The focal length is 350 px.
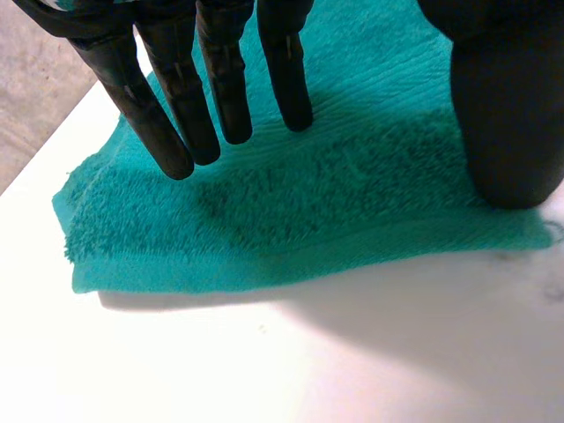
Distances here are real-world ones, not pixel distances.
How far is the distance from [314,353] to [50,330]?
18.3 centimetres

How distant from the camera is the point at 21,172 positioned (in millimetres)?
535

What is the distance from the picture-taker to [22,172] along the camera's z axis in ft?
1.740

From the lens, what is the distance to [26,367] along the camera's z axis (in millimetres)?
199

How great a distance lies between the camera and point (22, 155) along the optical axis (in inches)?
21.49

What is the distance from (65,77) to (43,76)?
3.1cm

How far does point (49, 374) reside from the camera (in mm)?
182

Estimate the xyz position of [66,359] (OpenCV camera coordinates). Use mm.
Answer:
(-115, 77, 182)

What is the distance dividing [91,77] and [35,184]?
257 mm

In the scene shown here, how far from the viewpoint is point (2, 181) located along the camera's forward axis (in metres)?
0.532

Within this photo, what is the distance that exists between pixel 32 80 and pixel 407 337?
669mm

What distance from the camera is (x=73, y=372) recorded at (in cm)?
17.2

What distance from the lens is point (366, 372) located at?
0.097m

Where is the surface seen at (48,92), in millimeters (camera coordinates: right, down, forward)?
(-383, -200, 561)

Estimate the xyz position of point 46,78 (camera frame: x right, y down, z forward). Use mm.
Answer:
(-383, -220, 556)

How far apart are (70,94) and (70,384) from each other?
1.855 ft

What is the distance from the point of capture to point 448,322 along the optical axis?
92mm
